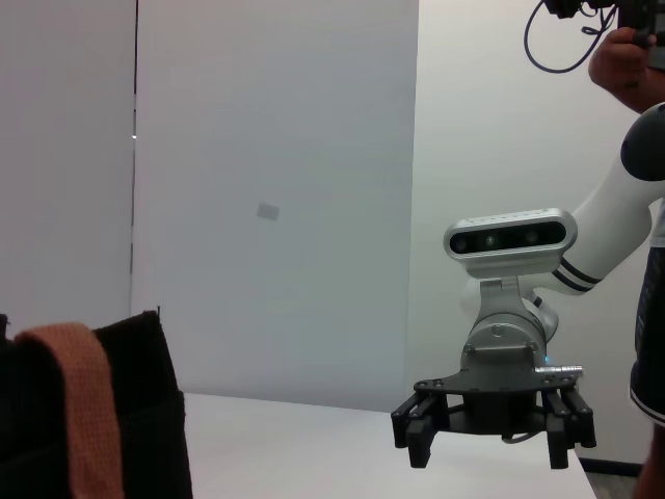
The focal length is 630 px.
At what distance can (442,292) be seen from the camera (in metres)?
1.72

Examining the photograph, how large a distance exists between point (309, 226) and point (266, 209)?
69mm

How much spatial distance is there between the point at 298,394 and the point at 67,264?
1.208 feet

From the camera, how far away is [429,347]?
5.673 ft

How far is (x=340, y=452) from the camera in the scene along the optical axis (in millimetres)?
707

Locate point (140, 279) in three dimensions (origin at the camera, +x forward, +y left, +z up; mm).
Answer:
(966, 281, -40)

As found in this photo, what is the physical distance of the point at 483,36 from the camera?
1694 millimetres

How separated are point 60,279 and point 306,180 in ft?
1.21

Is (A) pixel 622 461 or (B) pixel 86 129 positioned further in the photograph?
(A) pixel 622 461

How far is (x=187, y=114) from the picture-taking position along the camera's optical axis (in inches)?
37.47

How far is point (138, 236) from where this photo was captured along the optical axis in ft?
3.14

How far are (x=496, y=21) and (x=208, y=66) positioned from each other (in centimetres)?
101.9

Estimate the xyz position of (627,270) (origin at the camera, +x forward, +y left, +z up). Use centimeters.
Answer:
(195.6, -92.2, -5.6)

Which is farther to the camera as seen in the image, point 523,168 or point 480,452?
point 523,168

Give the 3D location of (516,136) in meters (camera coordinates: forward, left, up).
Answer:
(1.681, -0.505, 0.306)

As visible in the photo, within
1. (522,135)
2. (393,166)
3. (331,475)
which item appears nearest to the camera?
(331,475)

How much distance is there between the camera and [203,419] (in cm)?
82.6

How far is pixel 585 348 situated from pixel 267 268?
138.8 cm

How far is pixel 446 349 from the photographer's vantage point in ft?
5.67

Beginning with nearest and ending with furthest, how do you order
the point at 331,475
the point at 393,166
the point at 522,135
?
1. the point at 331,475
2. the point at 393,166
3. the point at 522,135

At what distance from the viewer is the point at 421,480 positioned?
62.1 cm

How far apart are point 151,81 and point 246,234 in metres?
0.27
